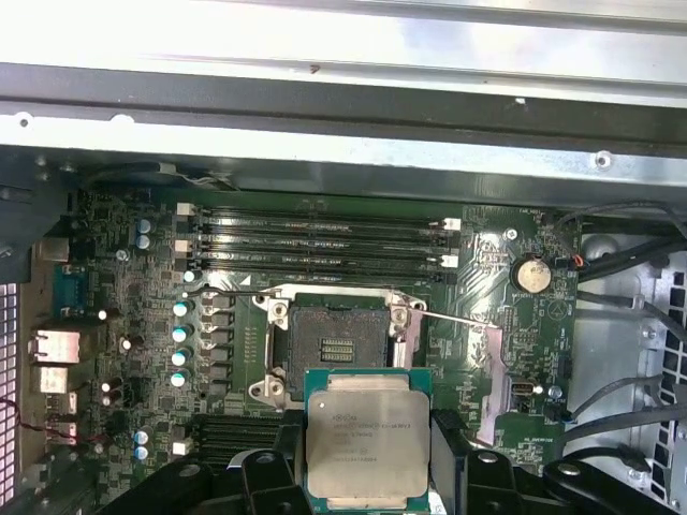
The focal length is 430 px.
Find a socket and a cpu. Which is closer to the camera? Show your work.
Socket: at (336, 344), depth ≈ 25.3 cm
Cpu: at (367, 435), depth ≈ 14.9 cm
Compare the depths: 14.9 < 25.3
Closer to the camera: cpu
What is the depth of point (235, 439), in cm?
25.4
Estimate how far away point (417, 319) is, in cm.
24.8
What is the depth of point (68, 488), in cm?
24.3
